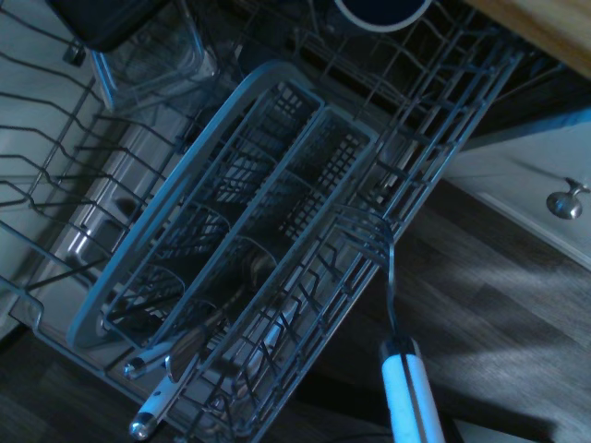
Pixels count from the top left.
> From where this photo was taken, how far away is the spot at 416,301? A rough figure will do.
125 centimetres or so.
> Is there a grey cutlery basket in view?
yes
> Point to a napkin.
I can't tell, because I don't see any napkin.
